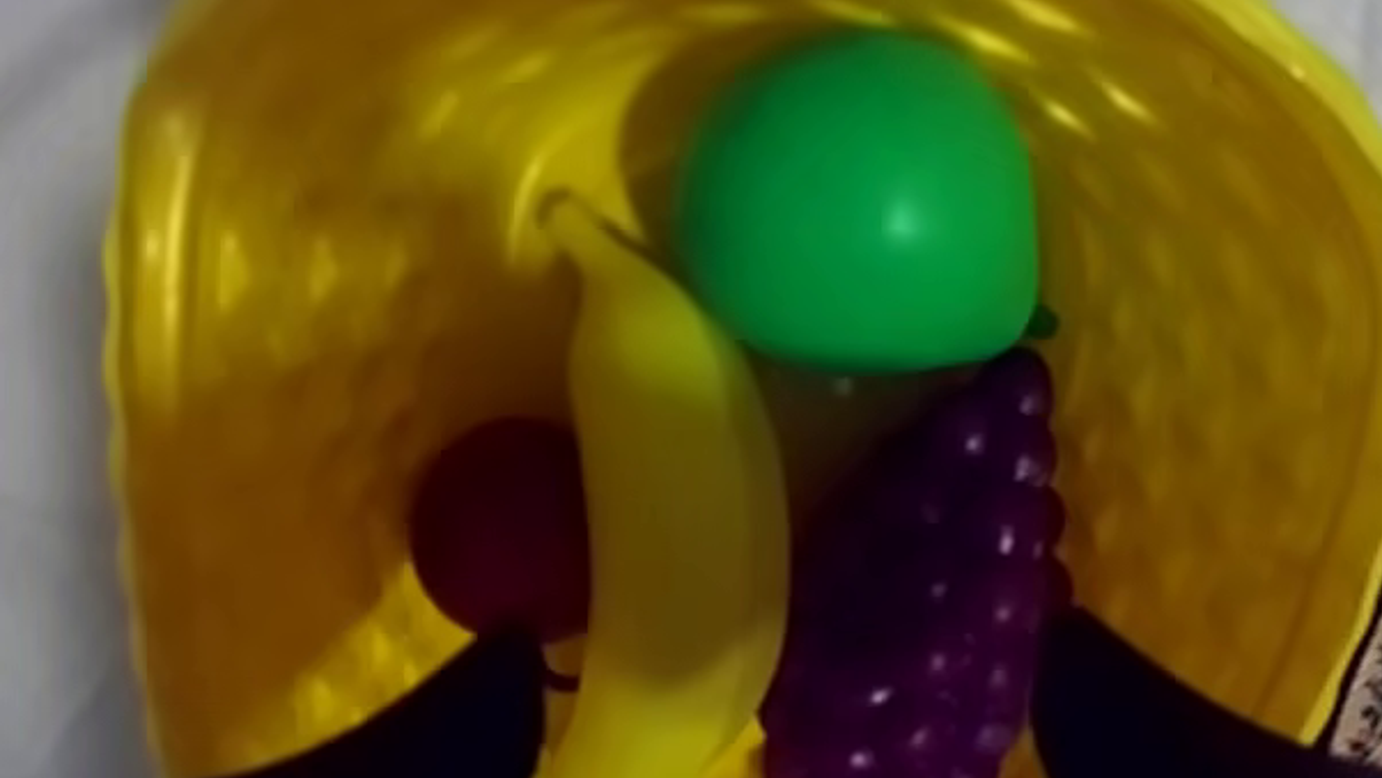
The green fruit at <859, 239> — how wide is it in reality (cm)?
The physical width of the green fruit at <859, 239> comes out to 6.6 cm.
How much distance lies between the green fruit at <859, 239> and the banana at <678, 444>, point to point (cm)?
The distance separating the green fruit at <859, 239> and the banana at <678, 444> is roughly 5.4 cm.
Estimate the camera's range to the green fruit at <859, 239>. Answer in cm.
The green fruit at <859, 239> sits 15.1 cm from the camera.
